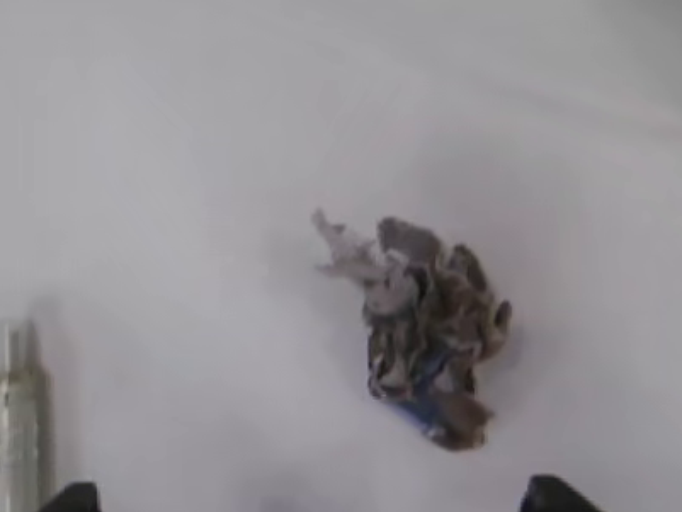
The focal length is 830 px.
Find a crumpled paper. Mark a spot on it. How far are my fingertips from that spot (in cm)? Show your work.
Where the fingertips would meet: pixel (305, 504), depth: about 12.1 cm
Crumpled paper: pixel (427, 325), depth: about 15.8 cm
Forward = object depth - fingertip depth = 15.8 - 12.1 = 3.7 cm
Right of the fingertips: about 2.3 cm
Down from the fingertips: about -2.6 cm
Straight-line distance = sqrt(forward^2 + right^2 + down^2) = sqrt(3.7^2 + 2.3^2 + (-2.6)^2) = 5.1 cm
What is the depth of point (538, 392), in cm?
17.5
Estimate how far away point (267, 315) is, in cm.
17.9
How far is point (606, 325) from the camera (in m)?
0.173
